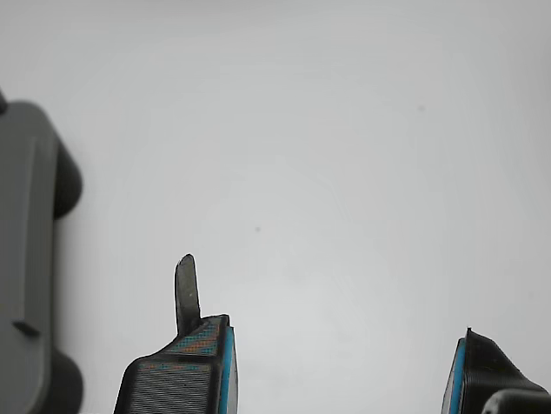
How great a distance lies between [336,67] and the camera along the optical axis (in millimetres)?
357

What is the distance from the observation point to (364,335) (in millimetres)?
283

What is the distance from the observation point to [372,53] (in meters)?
0.362

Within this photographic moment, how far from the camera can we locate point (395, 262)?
0.980 feet

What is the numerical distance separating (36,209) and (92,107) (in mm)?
117

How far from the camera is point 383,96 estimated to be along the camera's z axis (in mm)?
346

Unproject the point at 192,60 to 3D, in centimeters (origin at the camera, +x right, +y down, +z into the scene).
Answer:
(-5.2, -9.3, 36.6)

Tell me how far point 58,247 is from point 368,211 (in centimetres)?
17.1

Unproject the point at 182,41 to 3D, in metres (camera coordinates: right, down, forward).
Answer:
(-0.061, -0.108, 0.374)

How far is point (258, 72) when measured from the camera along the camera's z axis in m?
0.358

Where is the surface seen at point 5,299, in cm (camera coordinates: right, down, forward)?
(-12.0, 4.0, 23.7)

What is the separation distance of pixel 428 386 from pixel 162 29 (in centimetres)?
27.8

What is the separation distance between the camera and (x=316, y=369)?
27.7 centimetres

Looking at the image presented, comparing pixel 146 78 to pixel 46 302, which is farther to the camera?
pixel 146 78

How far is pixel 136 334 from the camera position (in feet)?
0.948

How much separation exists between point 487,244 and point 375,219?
0.206 feet

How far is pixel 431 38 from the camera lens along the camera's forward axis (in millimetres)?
366

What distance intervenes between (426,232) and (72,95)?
233 millimetres

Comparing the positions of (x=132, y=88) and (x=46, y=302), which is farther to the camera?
(x=132, y=88)

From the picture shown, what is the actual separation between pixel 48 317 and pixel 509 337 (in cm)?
22.3
